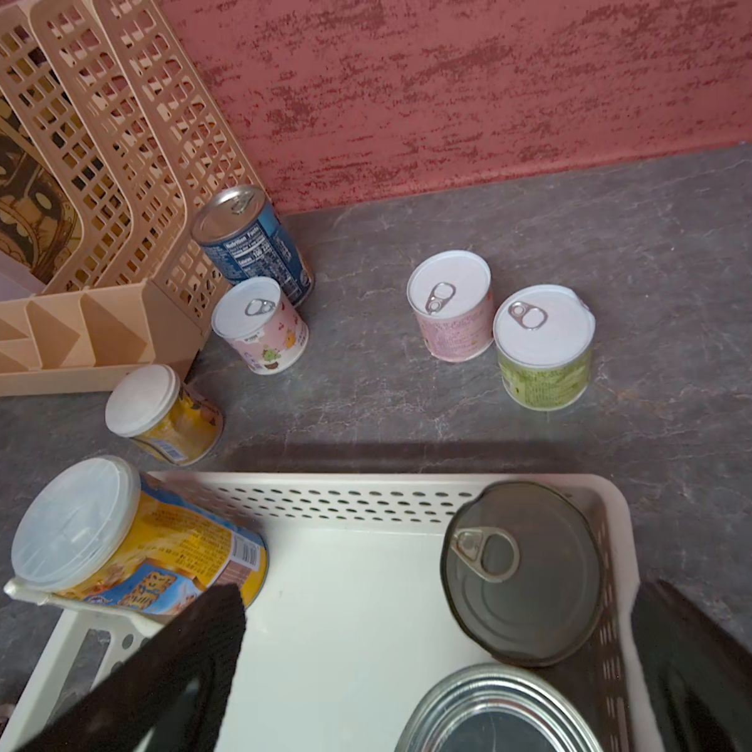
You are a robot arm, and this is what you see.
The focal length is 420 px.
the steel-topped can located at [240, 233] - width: 7.8 cm.
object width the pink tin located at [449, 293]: 6.6 cm.
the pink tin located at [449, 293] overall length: 9.5 cm.
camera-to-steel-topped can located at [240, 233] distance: 41.2 cm.
